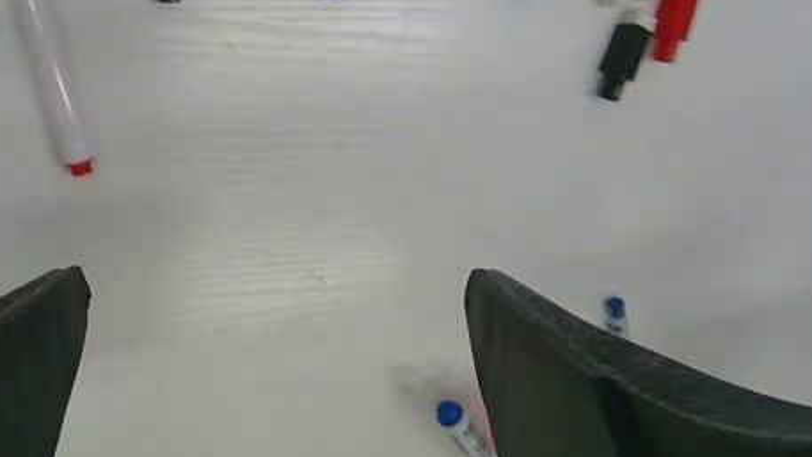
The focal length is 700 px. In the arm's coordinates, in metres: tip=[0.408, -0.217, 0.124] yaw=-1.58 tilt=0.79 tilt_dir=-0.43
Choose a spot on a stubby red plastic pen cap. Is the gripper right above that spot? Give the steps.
Stubby red plastic pen cap: at (679, 4)
Spot straight below the gripper: (170, 201)
Offset right in the picture ≈ 0.227 m
Offset up in the picture ≈ 0.075 m
Picture right, in the arm's axes = (cos(yaw), sin(yaw)) = (cos(-1.58), sin(-1.58)) = (-0.009, -1.000)
Picture up, in the arm's axes = (-sin(yaw), cos(yaw)) = (1.000, -0.009)
Move = offset right × picture right + offset up × picture up = 0.227 × (-0.009, -1.000) + 0.075 × (1.000, -0.009) = (0.073, -0.228) m
New position = tip + move = (0.408, -0.217) + (0.073, -0.228) = (0.481, -0.445) m
Length of the move = √(0.073² + (-0.228)²) = 0.239 m
Lined up (within 0.02 m)? 0.239 ≥ 0.02, so no
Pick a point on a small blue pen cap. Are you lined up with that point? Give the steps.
Small blue pen cap: at (450, 409)
Spot straight below the gripper: (170, 201)
Offset right in the picture ≈ 0.108 m
Offset up in the picture ≈ -0.092 m
Picture right, in the arm's axes = (cos(yaw), sin(yaw)) = (cos(-1.58), sin(-1.58)) = (-0.009, -1.000)
Picture up, in the arm's axes = (-sin(yaw), cos(yaw)) = (1.000, -0.009)
Move = offset right × picture right + offset up × picture up = 0.108 × (-0.009, -1.000) + (-0.092) × (1.000, -0.009) = (-0.093, -0.107) m
New position = tip + move = (0.408, -0.217) + (-0.093, -0.107) = (0.315, -0.324) m
Length of the move = √((-0.093)² + (-0.107)²) = 0.142 m
Lined up (within 0.02 m)? 0.142 ≥ 0.02, so no
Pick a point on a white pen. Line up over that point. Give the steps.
White pen: at (39, 18)
Spot straight below the gripper: (170, 201)
Offset right in the picture ≈ -0.040 m
Offset up in the picture ≈ 0.063 m
Picture right, in the arm's axes = (cos(yaw), sin(yaw)) = (cos(-1.58), sin(-1.58)) = (-0.009, -1.000)
Picture up, in the arm's axes = (-sin(yaw), cos(yaw)) = (1.000, -0.009)
Move = offset right × picture right + offset up × picture up = -0.040 × (-0.009, -1.000) + 0.063 × (1.000, -0.009) = (0.063, 0.039) m
New position = tip + move = (0.408, -0.217) + (0.063, 0.039) = (0.471, -0.178) m
Length of the move = √(0.063² + 0.039²) = 0.074 m
Lined up to begin with (within 0.02 m)? 0.074 ≥ 0.02, so no
